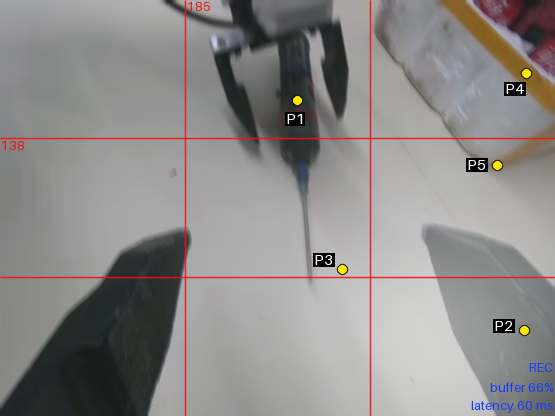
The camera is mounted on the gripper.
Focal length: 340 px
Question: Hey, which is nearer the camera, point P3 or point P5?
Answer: Point P3

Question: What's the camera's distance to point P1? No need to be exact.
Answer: 0.29 metres

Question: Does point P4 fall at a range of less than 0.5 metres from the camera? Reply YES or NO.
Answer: YES

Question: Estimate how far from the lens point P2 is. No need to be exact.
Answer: 0.06 metres

